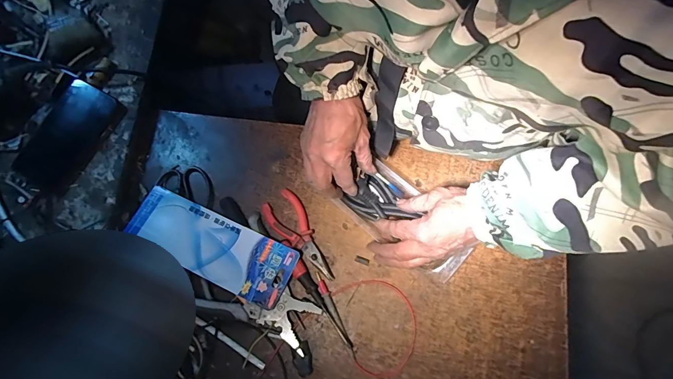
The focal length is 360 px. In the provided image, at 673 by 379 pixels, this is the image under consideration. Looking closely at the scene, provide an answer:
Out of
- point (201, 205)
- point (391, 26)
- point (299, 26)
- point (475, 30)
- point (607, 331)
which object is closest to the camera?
point (475, 30)

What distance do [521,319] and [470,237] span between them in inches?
6.58

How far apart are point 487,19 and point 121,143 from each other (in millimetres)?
555

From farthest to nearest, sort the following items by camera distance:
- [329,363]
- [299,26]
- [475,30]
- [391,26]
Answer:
[329,363] → [299,26] → [391,26] → [475,30]

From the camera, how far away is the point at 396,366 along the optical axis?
0.479m

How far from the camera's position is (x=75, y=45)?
57.4 cm

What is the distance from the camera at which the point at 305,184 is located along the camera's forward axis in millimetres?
558

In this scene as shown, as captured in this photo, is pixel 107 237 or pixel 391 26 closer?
pixel 391 26

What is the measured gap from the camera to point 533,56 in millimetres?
207

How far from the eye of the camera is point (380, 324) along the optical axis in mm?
498

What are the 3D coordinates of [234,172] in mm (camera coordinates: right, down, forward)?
(-161, -27, 571)

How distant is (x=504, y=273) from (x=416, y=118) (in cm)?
25.7

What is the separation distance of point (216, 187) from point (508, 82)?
0.447 metres

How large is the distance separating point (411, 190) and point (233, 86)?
3.138 feet

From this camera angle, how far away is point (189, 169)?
0.570 m

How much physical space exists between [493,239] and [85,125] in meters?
0.592

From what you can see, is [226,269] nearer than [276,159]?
Yes

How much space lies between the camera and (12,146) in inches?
22.12

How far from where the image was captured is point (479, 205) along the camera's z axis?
0.402 metres

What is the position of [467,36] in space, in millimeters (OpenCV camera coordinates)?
(72, -84, 200)

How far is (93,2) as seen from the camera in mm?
620

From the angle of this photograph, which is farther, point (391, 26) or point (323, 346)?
point (323, 346)

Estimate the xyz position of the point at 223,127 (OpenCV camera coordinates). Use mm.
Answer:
(-183, -100, 590)
